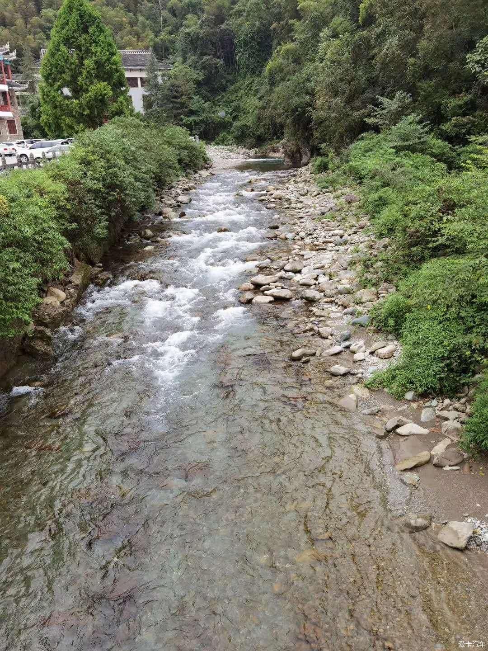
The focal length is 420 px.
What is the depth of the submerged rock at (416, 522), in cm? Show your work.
Edge pixels: (404, 522), (431, 522)
Physical size ~ 27.8 cm
Apparent size = 431 - 404 = 27 px
Depth = focal length * physical size / apparent size = 420 * 27.8 / 27 = 432.4 cm
